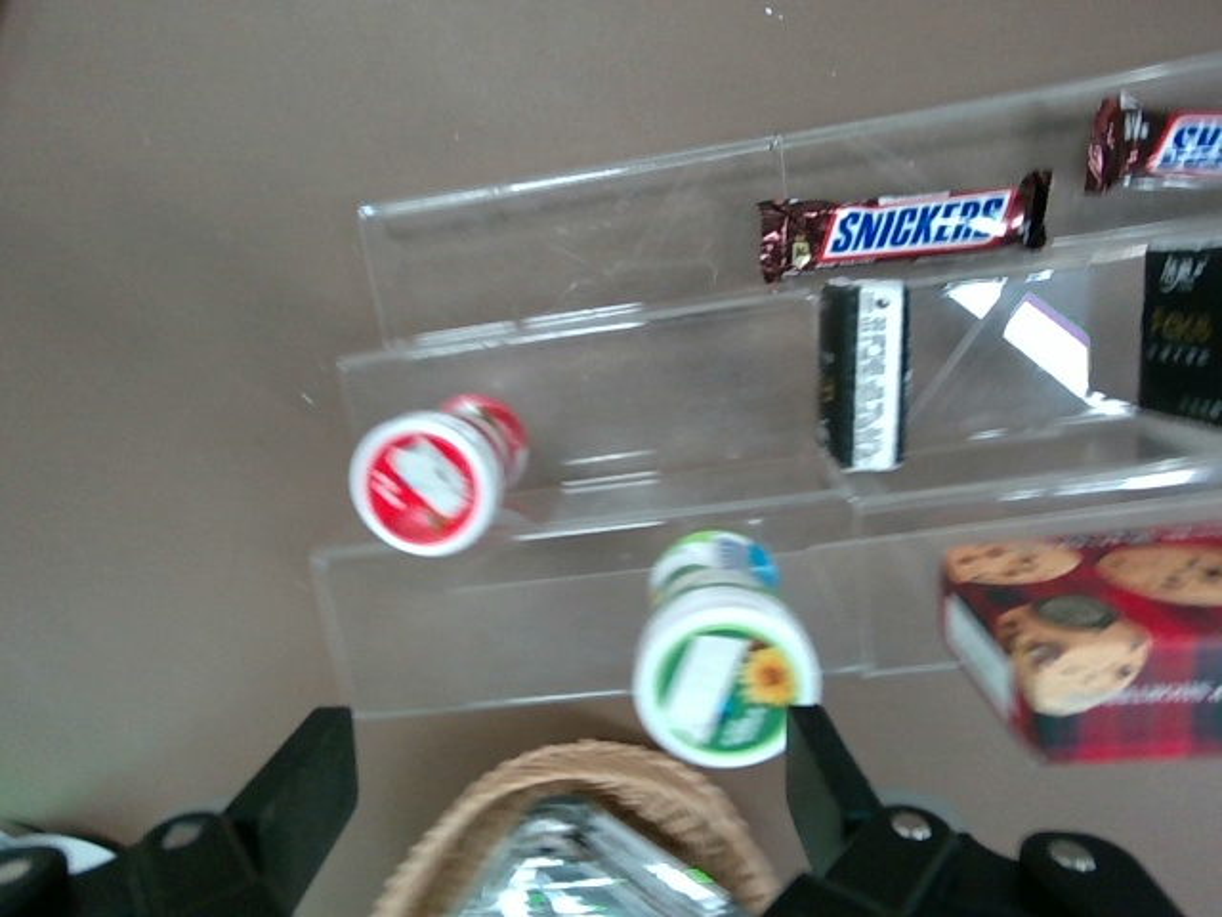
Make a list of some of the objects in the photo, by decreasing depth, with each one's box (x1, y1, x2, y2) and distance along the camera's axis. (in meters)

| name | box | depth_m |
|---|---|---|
| wicker basket | [372, 741, 779, 917] | 0.453 |
| snickers bar | [758, 170, 1052, 283] | 0.375 |
| snickers bar | [1085, 94, 1222, 193] | 0.348 |
| black box | [1138, 248, 1222, 424] | 0.304 |
| white and red container | [349, 394, 527, 556] | 0.281 |
| white and green container | [634, 531, 821, 768] | 0.221 |
| red cookie box | [943, 523, 1222, 762] | 0.213 |

